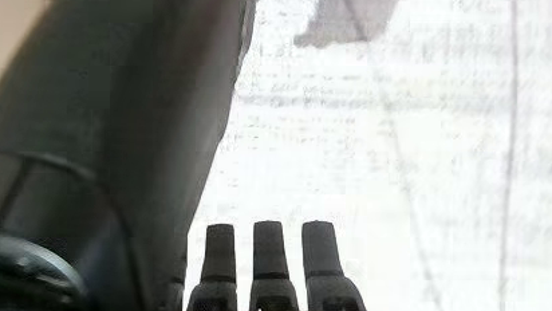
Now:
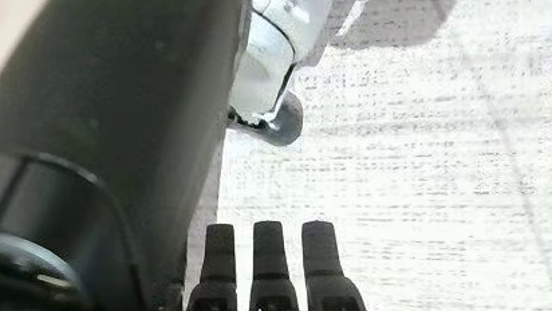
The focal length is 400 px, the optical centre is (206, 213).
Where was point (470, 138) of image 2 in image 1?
[370, 117]
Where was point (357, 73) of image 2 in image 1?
[273, 43]
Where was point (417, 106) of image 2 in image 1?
[326, 82]
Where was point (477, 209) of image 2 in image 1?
[371, 183]
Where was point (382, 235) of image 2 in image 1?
[287, 203]
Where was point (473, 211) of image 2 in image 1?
[367, 184]
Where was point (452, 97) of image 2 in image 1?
[357, 76]
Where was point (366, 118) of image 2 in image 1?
[280, 90]
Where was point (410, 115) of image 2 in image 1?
[319, 91]
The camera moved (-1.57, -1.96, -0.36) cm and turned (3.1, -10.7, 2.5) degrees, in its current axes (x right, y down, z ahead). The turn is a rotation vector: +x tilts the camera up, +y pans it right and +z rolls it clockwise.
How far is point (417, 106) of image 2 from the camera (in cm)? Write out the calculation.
In image 1: (326, 82)
Lens distortion: small
Corrected for the turn = (326, 82) rotated by (-3.1, 10.7, -2.5) degrees = (404, 90)
Shift in y = 90 - 106 = -16 px
Pixels from centre = 90 - 213 = -123 px
Depth = (focal length · move down - pixels from centre · move ahead) / shift = (400 · (-1.96) - (-123) · (-0.36)) / (-16) = (-784 - 44.28) / (-16) = -828.28 / (-16) = 51.8 cm
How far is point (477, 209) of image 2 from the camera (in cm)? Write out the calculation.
In image 1: (371, 183)
Lens distortion: small
Corrected for the turn = (371, 183) rotated by (-3.1, 10.7, -2.5) degrees = (465, 193)
Shift in y = 193 - 209 = -16 px
Pixels from centre = 193 - 213 = -20 px
Depth = (focal length · move down - pixels from centre · move ahead) / shift = (400 · (-1.96) - (-20) · (-0.36)) / (-16) = (-784 - 7.2) / (-16) = -791.2 / (-16) = 49.5 cm
